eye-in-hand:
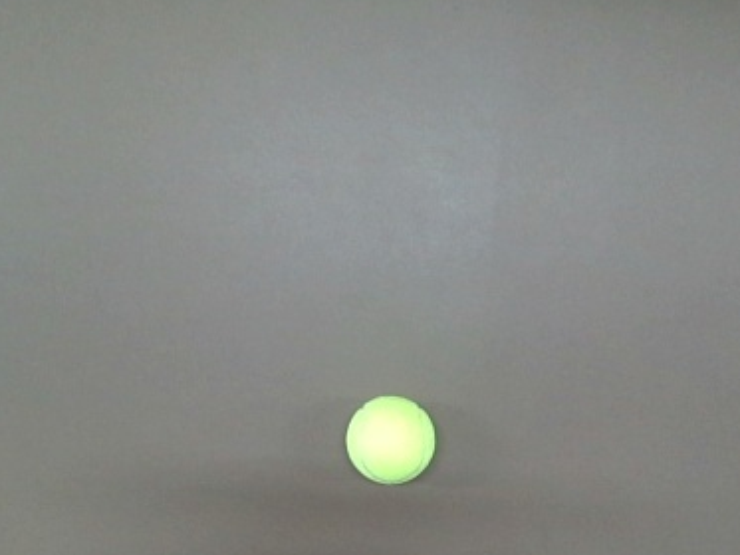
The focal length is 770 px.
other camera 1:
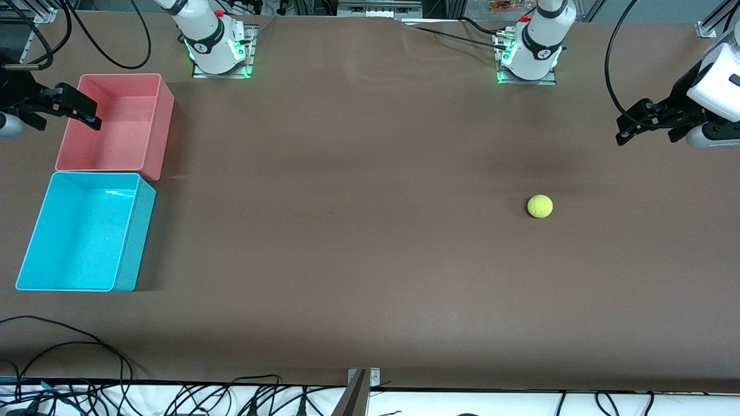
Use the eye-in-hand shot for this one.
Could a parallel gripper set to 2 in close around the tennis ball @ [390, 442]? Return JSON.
{"result": false}
